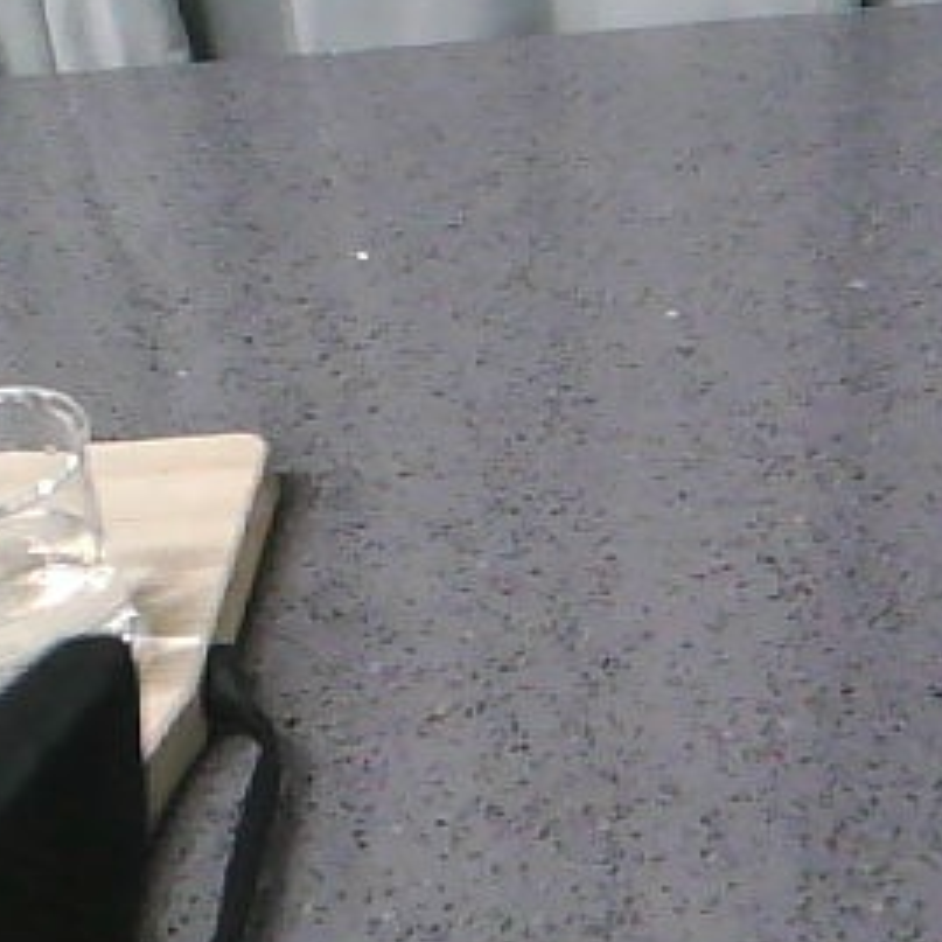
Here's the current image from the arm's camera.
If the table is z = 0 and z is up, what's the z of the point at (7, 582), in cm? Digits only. 5.4
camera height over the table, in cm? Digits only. 27.8
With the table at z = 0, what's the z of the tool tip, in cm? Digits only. 19.2
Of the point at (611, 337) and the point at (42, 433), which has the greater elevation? point at (42, 433)
